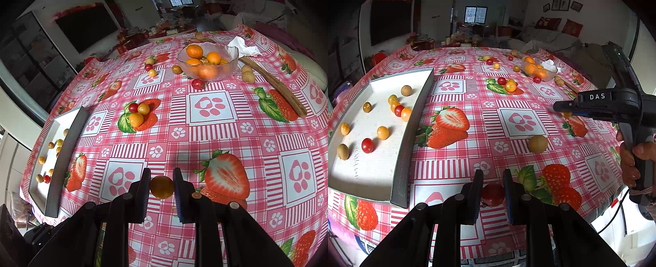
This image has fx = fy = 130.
**In the actual world, the tray at (414, 115) is how far from the spot at (504, 117)?
(A) 3.3 centimeters
(B) 6.8 centimeters
(C) 28.5 centimeters
(D) 13.9 centimeters**
(D) 13.9 centimeters

**At what distance from the camera does the tray at (414, 115) appear?
(A) 7.8 centimeters
(B) 14.8 centimeters**
(B) 14.8 centimeters

**What's the camera depth reading for the spot at (532, 174)?
(A) 45.5 centimeters
(B) 14.7 centimeters
(C) 25.9 centimeters**
(B) 14.7 centimeters

**State how much farther from the camera the spot at (504, 117) is than the spot at (541, 181).
(A) 6.3 centimeters
(B) 2.9 centimeters**
(A) 6.3 centimeters

**Which sits in front relative to the camera, the spot at (540, 68) or the spot at (503, 144)?
(A) the spot at (540, 68)
(B) the spot at (503, 144)**
(B) the spot at (503, 144)

